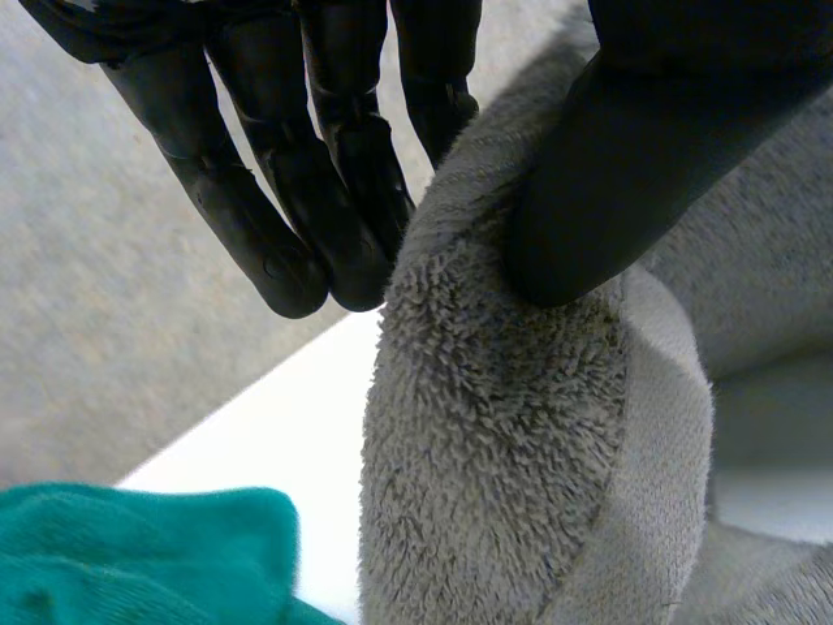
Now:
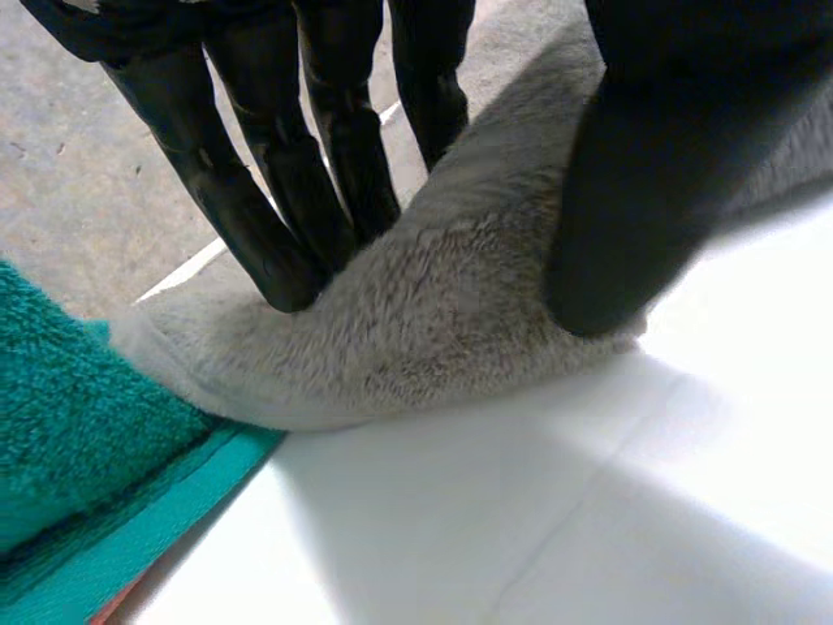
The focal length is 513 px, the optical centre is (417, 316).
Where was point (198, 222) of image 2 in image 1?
[237, 365]
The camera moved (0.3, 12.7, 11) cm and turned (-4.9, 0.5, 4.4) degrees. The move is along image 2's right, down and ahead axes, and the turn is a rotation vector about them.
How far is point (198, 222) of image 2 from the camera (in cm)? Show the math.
Match in image 1: (237, 365)
Lens distortion: small
With the camera's turn undone = (237, 365) rotated by (4.9, -0.5, -4.4) degrees = (236, 335)
Parallax in y = 335 − 222 = 113 px
Pixels from centre = 335 − 316 = 19 px
Depth = (focal length × move down − pixels from centre × move ahead) ÷ parallax = (513 × 12.7 − 19 × 11) ÷ 113 = (6515.1 − 209) ÷ 113 = 6306.1 ÷ 113 = 55.8 cm
